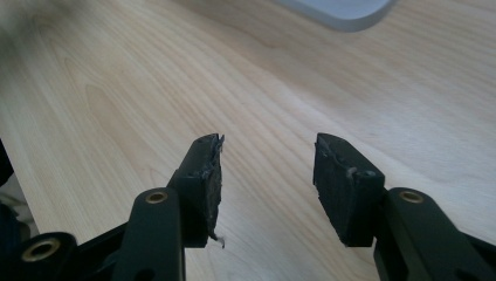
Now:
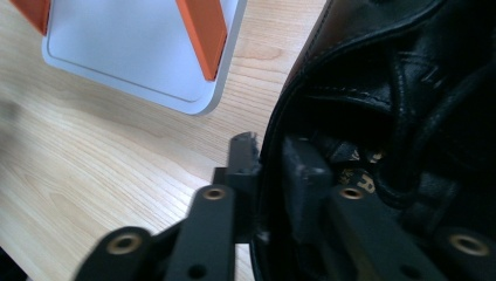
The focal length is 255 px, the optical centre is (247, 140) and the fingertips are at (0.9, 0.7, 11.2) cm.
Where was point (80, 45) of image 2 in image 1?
out of view
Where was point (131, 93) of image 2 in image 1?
out of view
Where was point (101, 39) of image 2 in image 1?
out of view
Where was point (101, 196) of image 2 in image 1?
[154, 101]
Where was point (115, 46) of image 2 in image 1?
out of view
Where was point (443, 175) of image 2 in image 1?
out of view
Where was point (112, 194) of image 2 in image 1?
[171, 103]
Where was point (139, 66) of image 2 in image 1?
out of view
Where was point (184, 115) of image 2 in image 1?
[319, 26]
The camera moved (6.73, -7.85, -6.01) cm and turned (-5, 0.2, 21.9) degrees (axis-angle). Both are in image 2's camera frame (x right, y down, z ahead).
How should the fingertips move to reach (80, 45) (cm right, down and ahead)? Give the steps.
Match in image 1: out of view, so can't triangulate
Depth by eye ≈ 26.5 cm
Right of the camera ≈ -17.6 cm
Down from the camera ≈ -10.0 cm
Offset = (right, down, depth) - fingertips = (-17.6, -10.0, 26.5) - (0.9, 0.7, 11.2) = (-18.5, -10.7, 15.3) cm
Would closing now pinch that exact spot? no
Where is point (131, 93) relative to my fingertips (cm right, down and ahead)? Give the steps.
Match in image 1: out of view, so can't triangulate
Depth by eye ≈ 23.1 cm
Right of the camera = (x - centre x) * depth / focal length = (131 - 247) * 23.1 / 255 = -10.5 cm
Down from the camera = (y - centre y) * depth / focal length = (93 - 140) * 23.1 / 255 = -4.3 cm
Offset = (right, down, depth) - fingertips = (-10.5, -4.3, 23.1) - (0.9, 0.7, 11.2) = (-11.4, -5.0, 11.9) cm
Would closing now pinch that exact spot? no
